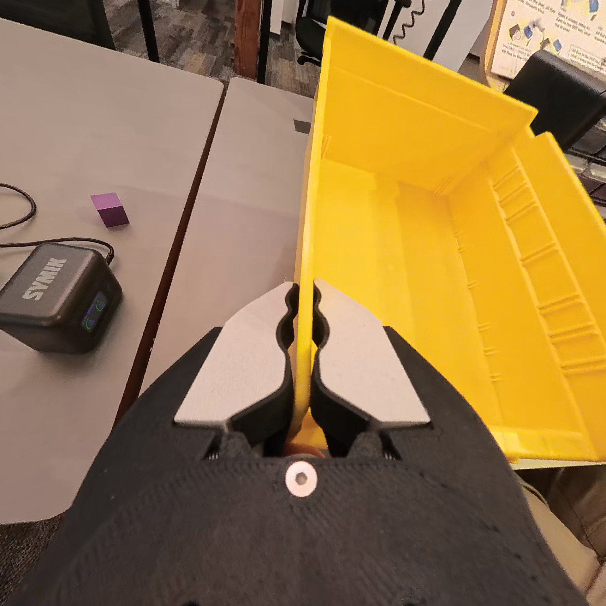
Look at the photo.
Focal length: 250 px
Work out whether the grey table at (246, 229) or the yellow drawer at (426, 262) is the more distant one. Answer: the grey table
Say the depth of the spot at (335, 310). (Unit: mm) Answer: 102 mm
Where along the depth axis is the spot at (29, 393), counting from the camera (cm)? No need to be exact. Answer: 20 cm
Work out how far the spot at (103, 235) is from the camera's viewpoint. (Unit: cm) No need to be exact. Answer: 29 cm
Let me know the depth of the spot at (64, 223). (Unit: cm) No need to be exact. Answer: 28 cm
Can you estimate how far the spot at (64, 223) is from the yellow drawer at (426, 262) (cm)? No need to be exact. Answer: 39 cm
